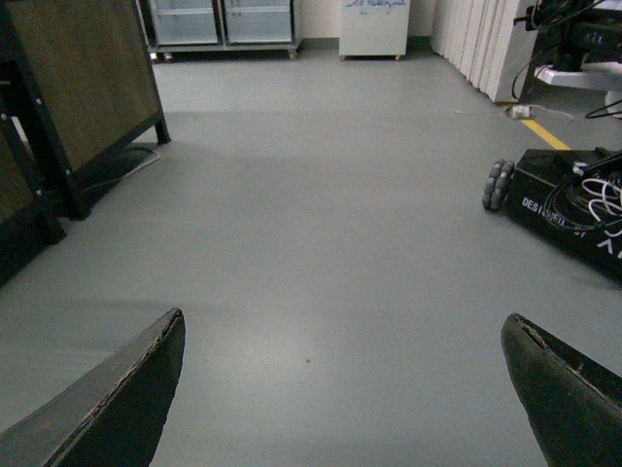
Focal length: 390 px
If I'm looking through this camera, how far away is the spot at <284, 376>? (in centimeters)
71.5 cm

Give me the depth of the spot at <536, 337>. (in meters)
0.087 m

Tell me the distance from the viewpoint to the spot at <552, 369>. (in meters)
0.080 m

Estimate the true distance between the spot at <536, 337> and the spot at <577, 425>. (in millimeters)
19 mm

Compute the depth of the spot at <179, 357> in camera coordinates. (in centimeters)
9.5 cm

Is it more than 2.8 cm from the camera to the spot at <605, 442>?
yes

